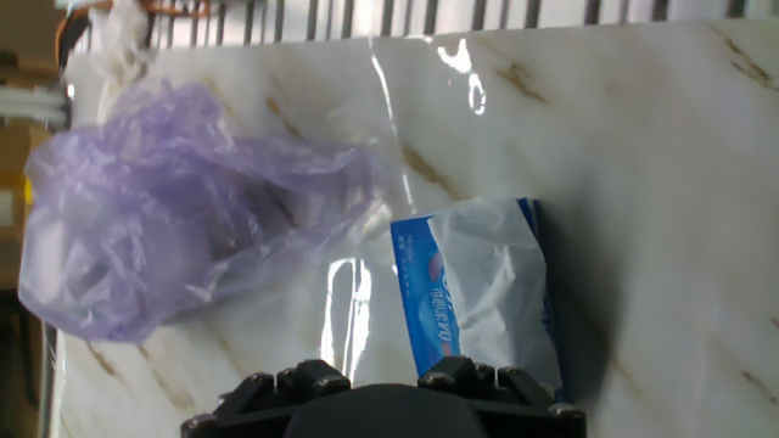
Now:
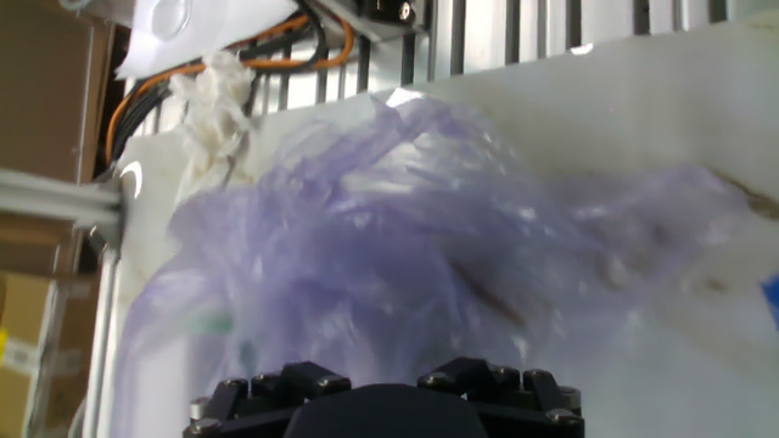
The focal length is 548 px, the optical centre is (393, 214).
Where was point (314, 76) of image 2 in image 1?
[190, 22]
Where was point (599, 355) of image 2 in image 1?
[333, 259]
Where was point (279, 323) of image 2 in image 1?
[96, 229]
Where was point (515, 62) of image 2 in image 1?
[312, 39]
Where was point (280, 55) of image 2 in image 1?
[168, 1]
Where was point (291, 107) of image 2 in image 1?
[174, 46]
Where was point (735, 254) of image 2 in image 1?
[408, 205]
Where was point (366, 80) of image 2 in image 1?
[222, 33]
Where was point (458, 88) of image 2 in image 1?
[275, 54]
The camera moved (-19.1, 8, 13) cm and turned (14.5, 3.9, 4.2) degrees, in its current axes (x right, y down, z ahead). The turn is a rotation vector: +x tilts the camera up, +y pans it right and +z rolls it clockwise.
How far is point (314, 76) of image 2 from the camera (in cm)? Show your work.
Same point in image 1: (190, 22)
Lens distortion: small
Corrected for the turn = (190, 22) rotated by (-14.5, -3.9, -4.2) degrees = (150, 181)
Parallax in x = 150 - 314 = -164 px
Pixels from centre = 150 - 393 = -243 px
Depth = (focal length · move right - pixels from centre · move ahead) / parallax = (548 · (-19.1) - (-243) · 13) / (-164) = (-10466.8 - (-3159)) / (-164) = -7307.8 / (-164) = 44.6 cm
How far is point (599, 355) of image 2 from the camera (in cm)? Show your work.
Same point in image 1: (333, 259)
Lens distortion: small
Corrected for the turn = (333, 259) rotated by (-14.5, -3.9, -4.2) degrees = (299, 412)
Parallax in x = 299 - 599 = -300 px
Pixels from centre = 299 - 393 = -94 px
Depth = (focal length · move right - pixels from centre · move ahead) / parallax = (548 · (-19.1) - (-94) · 13) / (-300) = (-10466.8 - (-1222)) / (-300) = -9244.8 / (-300) = 30.8 cm
